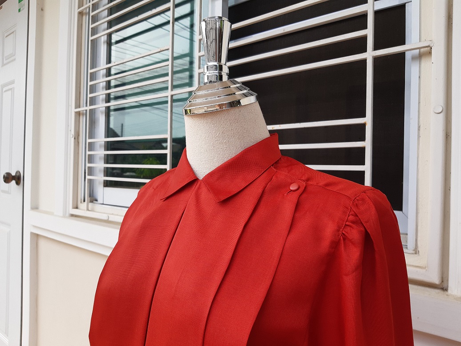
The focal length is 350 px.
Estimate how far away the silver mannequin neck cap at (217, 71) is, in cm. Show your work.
Endpoints: (218, 16), (218, 111)
Actual size ≈ 13.6 cm
Size in the image = 111 − 16 = 95 px
Distance from the camera = focal length × actual size / size in the image = 350 × 13.6 / 95 = 50.1 cm
